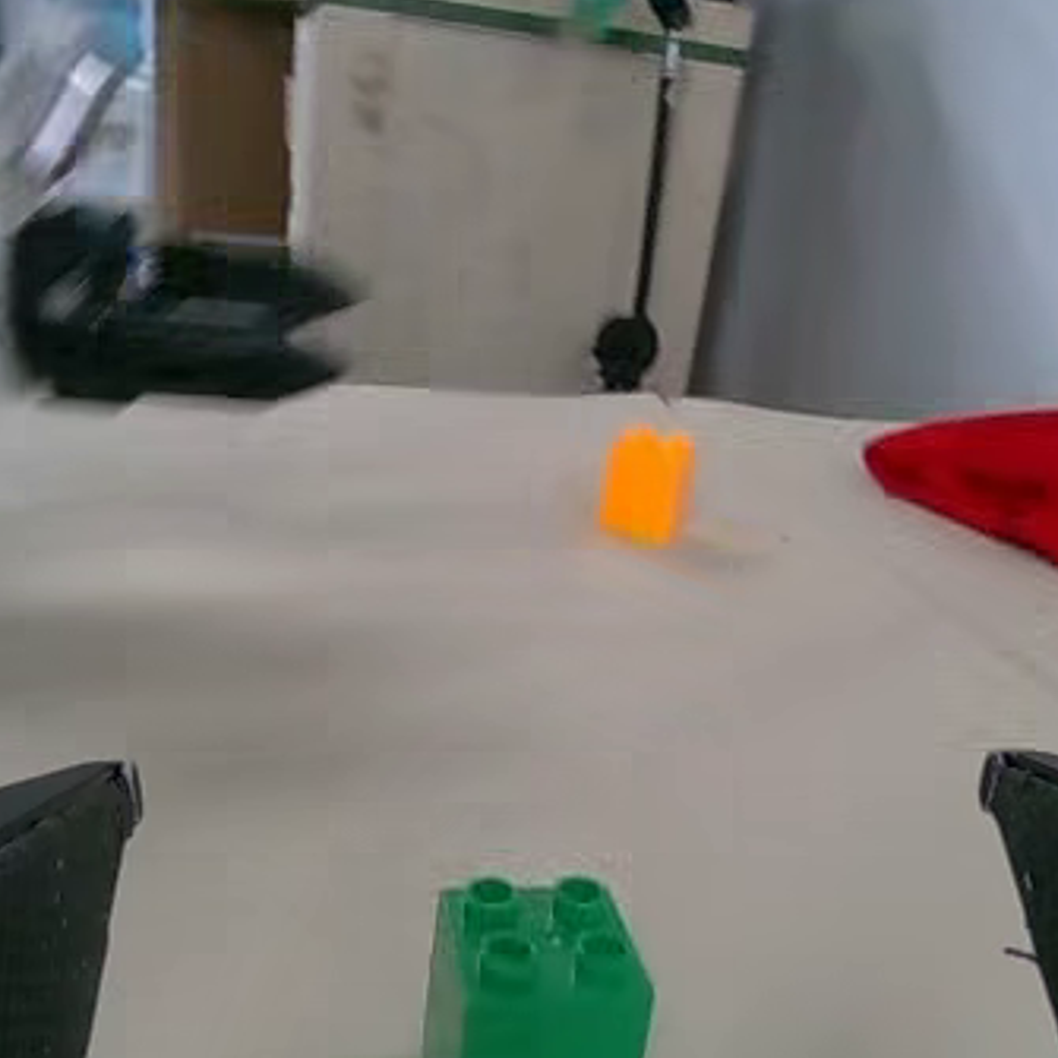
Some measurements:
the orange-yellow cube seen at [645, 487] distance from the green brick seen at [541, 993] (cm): 36.0
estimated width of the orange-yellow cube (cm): 3.4
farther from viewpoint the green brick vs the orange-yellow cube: orange-yellow cube
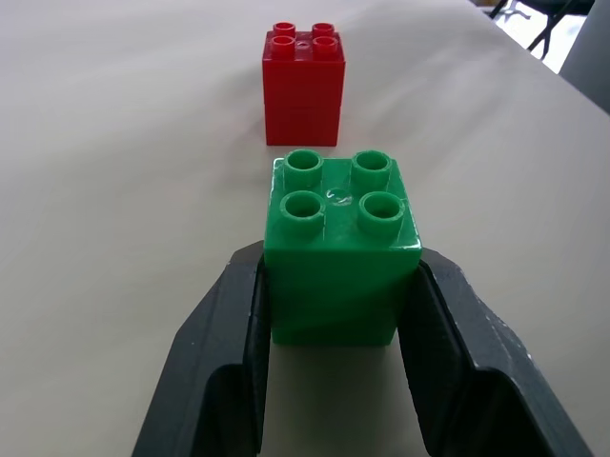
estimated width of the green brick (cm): 3.0
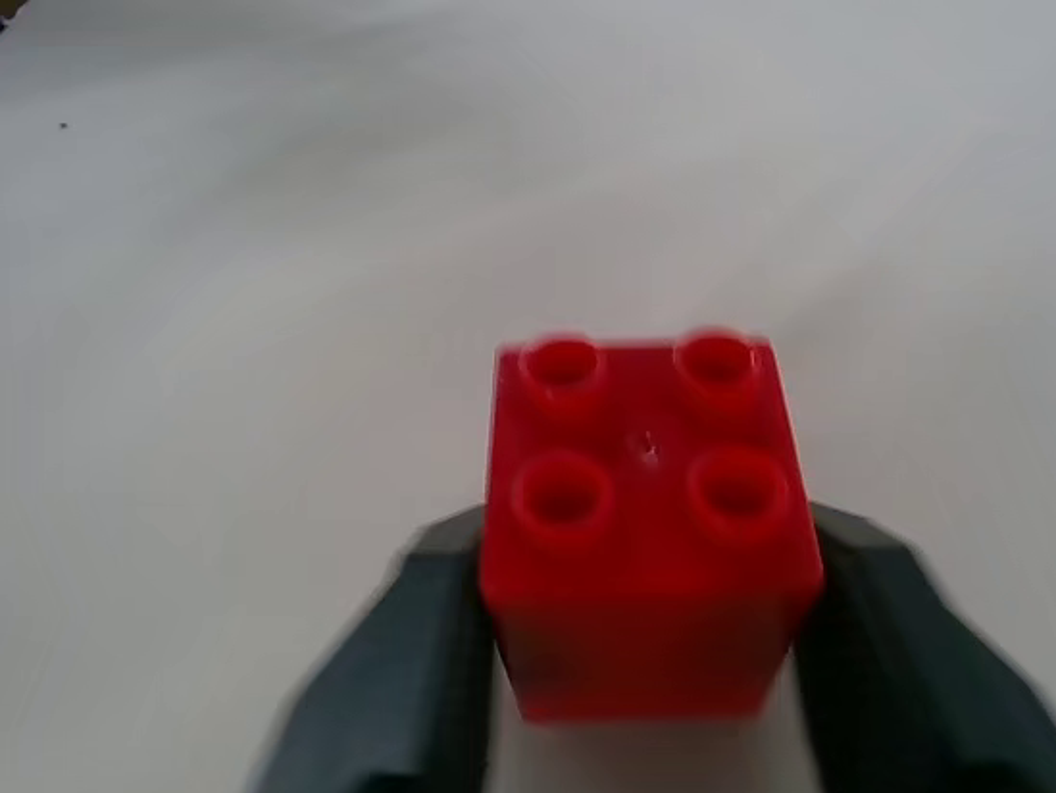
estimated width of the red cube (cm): 3.2
